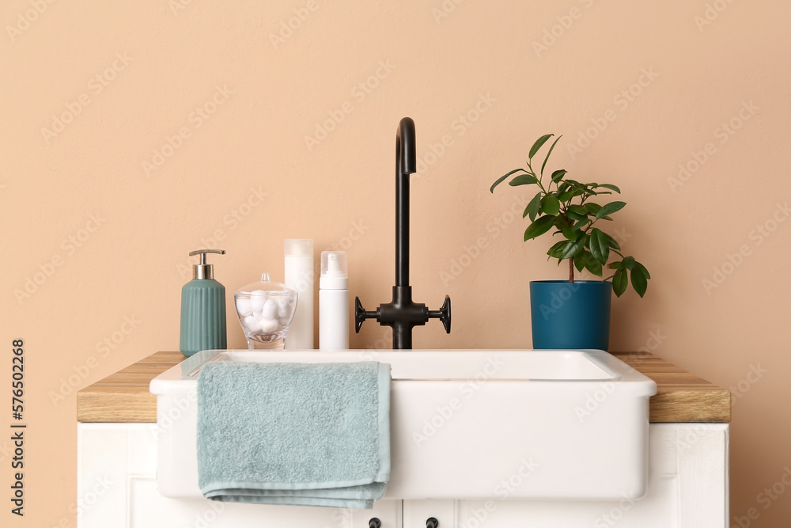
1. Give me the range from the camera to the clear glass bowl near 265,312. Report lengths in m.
I'd estimate 1.53 meters.
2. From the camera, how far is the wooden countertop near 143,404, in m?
Close to 1.27 meters.
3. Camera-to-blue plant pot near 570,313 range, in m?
Somewhere near 1.53 meters.
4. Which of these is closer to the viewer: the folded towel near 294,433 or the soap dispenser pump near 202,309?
The folded towel, I think.
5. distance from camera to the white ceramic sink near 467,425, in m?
1.20 meters or so.
